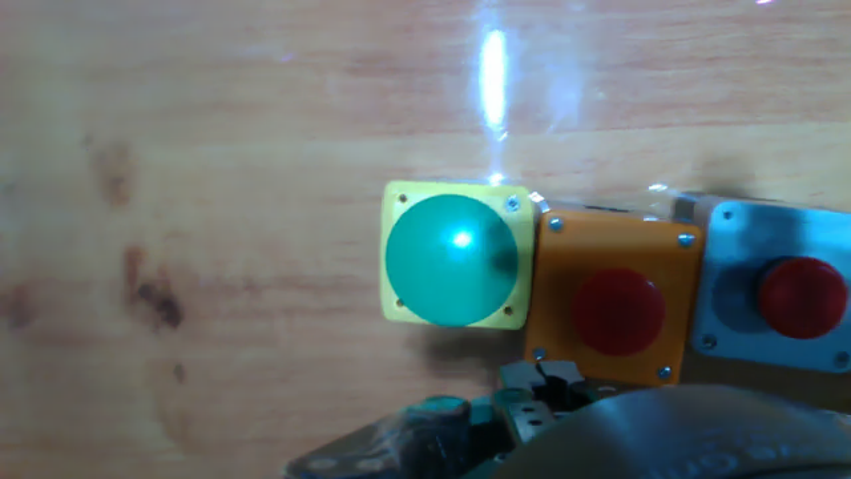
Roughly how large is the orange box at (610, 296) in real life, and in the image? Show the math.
Physical span ≈ 7.1 cm
Edges: (597, 378), (624, 214)
Span in pixels = √((624 - 597)² + (378 - 214)²) = 166 px
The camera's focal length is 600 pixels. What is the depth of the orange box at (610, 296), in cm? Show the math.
Depth = focal length · physical span / span in pixels = 600 · 7.1 / 166 = 25.7 cm
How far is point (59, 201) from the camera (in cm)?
36.6
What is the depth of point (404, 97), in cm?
33.6
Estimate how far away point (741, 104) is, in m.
0.319
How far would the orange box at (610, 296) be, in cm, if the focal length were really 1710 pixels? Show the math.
Depth = focal length · physical span / span in pixels = 1710 · 7.1 / 166 = 73.1 cm
